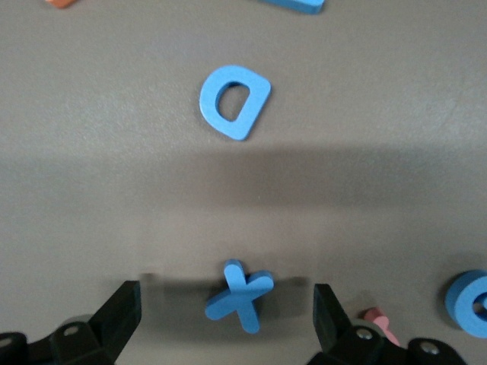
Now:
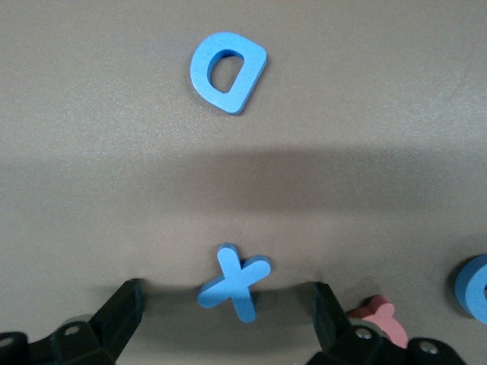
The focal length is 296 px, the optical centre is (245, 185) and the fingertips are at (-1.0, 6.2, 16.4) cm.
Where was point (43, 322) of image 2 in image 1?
[52, 317]
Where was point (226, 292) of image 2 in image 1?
[232, 305]
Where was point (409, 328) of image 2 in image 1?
[402, 339]
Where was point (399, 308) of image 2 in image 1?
[393, 320]
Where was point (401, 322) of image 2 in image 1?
[395, 333]
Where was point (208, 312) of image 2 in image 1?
[215, 323]
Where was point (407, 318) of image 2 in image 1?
[401, 330]
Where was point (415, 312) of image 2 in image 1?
[408, 324]
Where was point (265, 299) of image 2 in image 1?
[268, 308]
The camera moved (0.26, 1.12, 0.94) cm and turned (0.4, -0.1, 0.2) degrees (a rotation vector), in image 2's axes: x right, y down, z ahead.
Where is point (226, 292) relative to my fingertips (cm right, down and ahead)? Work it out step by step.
Match in image 1: (232, 305)
Lens distortion: small
With the camera's turn undone = (232, 305) rotated by (-0.4, 0.1, -0.2) degrees = (233, 307)
Disparity in y = 307 - 292 = 15 px
Pixels from centre = 307 - 185 = 122 px
Depth = (focal length × move down - pixels from centre × move ahead) / disparity = (296 × 1.12 - 122 × 0.94) / 15 = (331.52 - 114.68) / 15 = 216.84 / 15 = 14.5 cm
Right of the camera = (x - centre x) × depth / focal length = (226 - 245) × 14.5 / 296 = -0.9 cm
Down from the camera = (y - centre y) × depth / focal length = (292 - 185) × 14.5 / 296 = 5.2 cm
From the fingertips = (right, down, depth) - fingertips = (-0.9, 5.2, 14.5) - (-1.0, 6.2, 16.4) = (0.1, -1.0, -1.9) cm
Between the fingers? maybe
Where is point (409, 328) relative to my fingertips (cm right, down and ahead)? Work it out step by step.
Match in image 1: (402, 339)
Lens distortion: small
With the camera's turn undone = (402, 339) rotated by (-0.4, 0.1, -0.2) degrees = (404, 341)
Disparity in y = 341 - 328 = 13 px
Pixels from centre = 341 - 185 = 156 px
Depth = (focal length × move down - pixels from centre × move ahead) / disparity = (296 × 1.12 - 156 × 0.94) / 13 = (331.52 - 146.64) / 13 = 184.88 / 13 = 14.2 cm
Right of the camera = (x - centre x) × depth / focal length = (409 - 245) × 14.2 / 296 = 7.9 cm
Down from the camera = (y - centre y) × depth / focal length = (328 - 185) × 14.2 / 296 = 6.9 cm
From the fingertips = (right, down, depth) - fingertips = (7.9, 6.9, 14.2) - (-1.0, 6.2, 16.4) = (8.9, 0.7, -2.2) cm
Between the fingers? no
